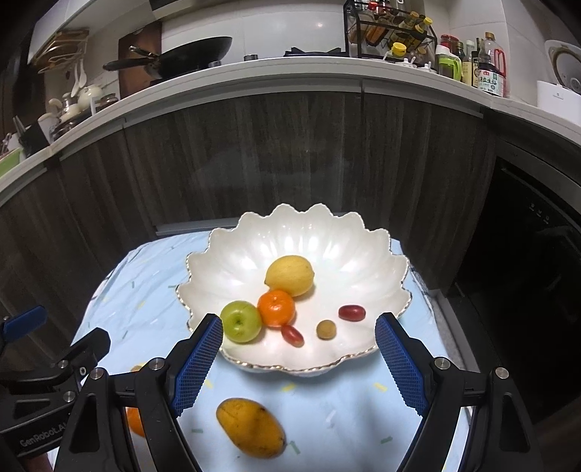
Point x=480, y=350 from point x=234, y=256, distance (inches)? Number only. 30.2
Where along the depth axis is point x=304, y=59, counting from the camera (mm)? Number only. 366
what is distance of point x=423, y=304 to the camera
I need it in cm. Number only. 27.0
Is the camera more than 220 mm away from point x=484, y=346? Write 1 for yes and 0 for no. 1
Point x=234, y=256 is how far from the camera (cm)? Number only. 35.5
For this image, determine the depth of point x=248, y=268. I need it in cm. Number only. 35.7
